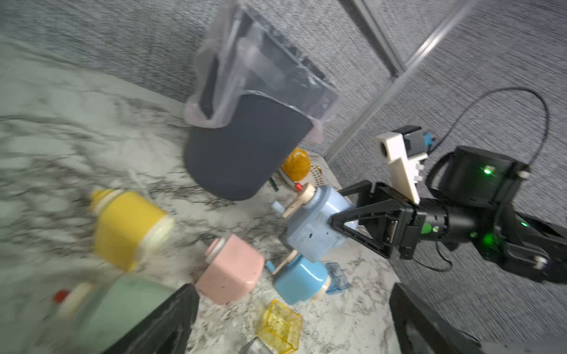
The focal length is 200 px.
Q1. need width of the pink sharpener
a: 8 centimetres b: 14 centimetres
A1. a

